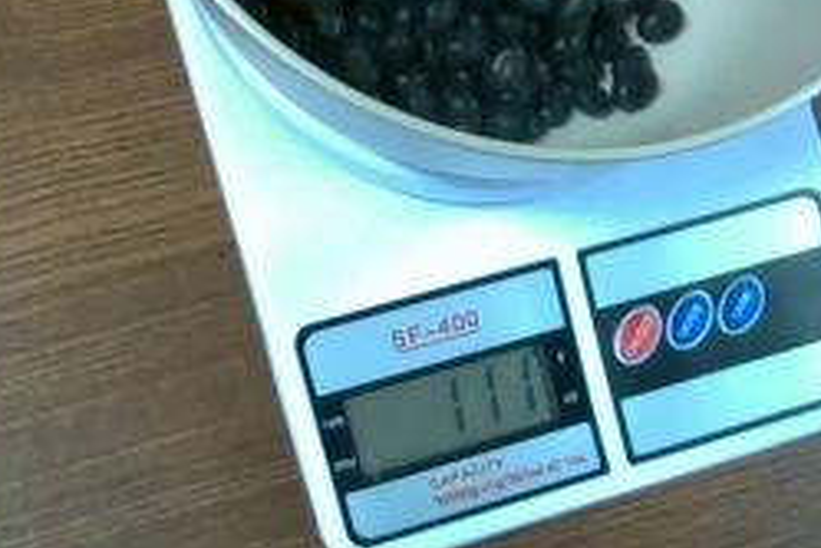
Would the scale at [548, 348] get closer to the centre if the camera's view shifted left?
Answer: no
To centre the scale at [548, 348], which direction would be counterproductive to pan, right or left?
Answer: left
